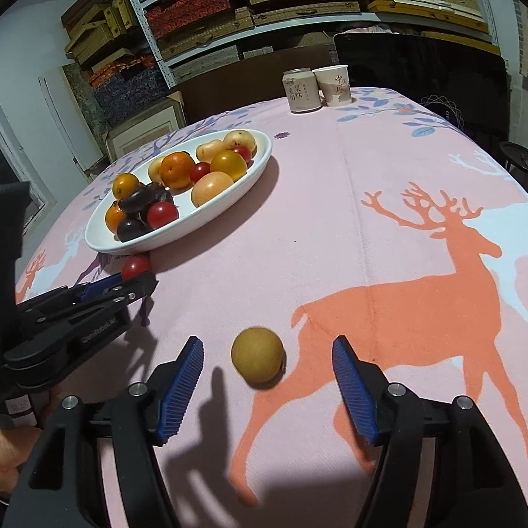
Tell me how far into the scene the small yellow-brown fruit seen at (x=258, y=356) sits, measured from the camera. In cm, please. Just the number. 10.9
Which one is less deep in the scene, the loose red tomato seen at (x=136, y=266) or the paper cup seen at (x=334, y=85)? loose red tomato
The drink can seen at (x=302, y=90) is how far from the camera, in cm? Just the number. 36.9
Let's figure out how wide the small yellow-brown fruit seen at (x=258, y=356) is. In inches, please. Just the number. 1.0
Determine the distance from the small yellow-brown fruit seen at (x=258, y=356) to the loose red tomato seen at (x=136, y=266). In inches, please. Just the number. 5.7
